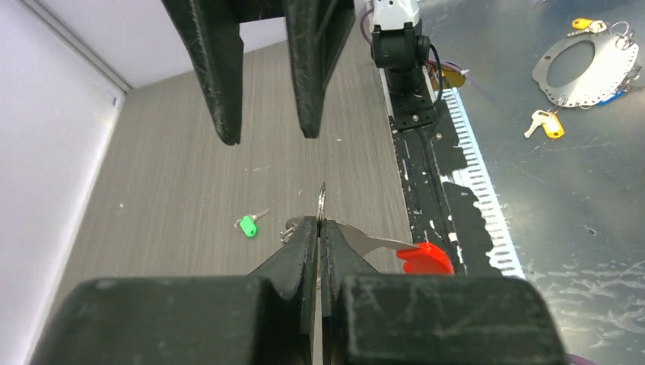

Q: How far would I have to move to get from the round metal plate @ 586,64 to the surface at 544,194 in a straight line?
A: 253 mm
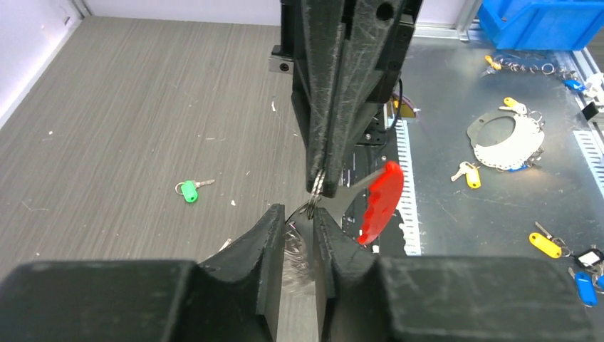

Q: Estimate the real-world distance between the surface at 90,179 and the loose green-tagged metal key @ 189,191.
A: 195 mm
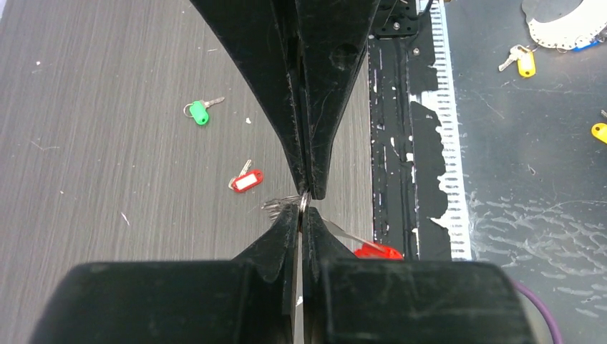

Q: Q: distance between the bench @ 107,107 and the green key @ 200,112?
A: 173 mm
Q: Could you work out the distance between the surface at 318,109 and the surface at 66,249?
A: 532 mm
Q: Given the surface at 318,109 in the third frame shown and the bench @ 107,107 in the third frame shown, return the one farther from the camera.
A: The bench @ 107,107 in the third frame shown
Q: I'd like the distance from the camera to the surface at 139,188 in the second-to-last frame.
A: 556 mm
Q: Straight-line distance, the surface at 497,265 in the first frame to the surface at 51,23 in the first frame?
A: 1060 mm
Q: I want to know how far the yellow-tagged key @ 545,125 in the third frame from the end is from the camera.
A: 500 mm
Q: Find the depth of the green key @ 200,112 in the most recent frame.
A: 495 mm
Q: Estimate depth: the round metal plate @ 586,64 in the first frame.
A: 530 mm
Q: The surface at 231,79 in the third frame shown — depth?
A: 515 mm
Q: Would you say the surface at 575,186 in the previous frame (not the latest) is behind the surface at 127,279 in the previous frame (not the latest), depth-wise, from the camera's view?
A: Yes
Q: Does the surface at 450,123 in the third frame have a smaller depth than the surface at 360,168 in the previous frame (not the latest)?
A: Yes
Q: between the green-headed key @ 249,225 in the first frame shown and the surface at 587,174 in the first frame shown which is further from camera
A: The green-headed key @ 249,225 in the first frame shown
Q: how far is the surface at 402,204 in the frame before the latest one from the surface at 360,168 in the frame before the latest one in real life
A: 100 mm
